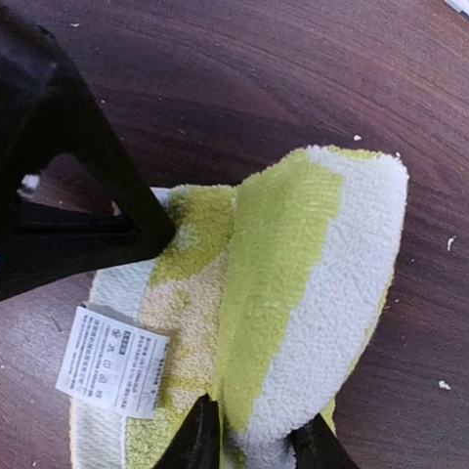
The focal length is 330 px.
**Question:** Holding the gripper still, which way must the white tag seen at x=113, y=361 be shifted, left or right as the camera sees it, to end up at the gripper? Format: JSON
**Answer:** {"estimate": "right"}

**Question:** Which vertical rule-of-thirds line is the white tag seen at x=113, y=361 nearer to: right or left? Format: JSON
**Answer:** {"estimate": "left"}

